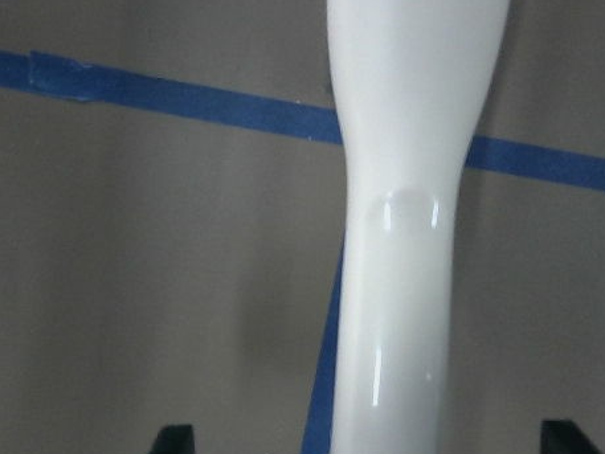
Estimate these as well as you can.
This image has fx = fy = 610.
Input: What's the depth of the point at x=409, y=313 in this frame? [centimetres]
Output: 14.8
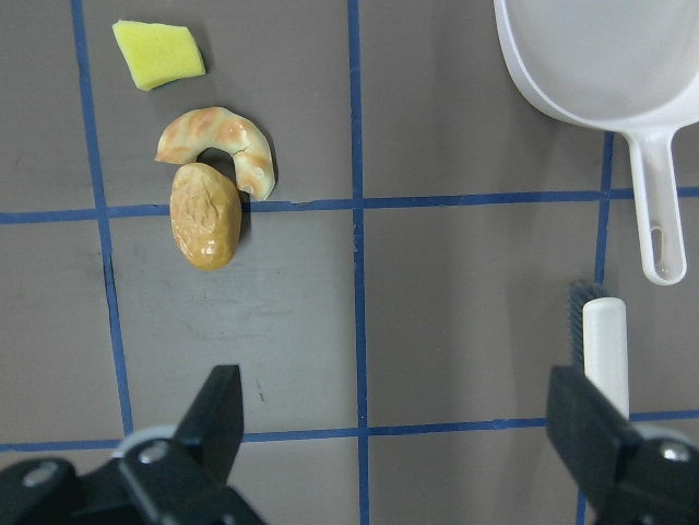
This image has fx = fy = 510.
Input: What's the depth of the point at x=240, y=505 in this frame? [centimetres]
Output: 8.3
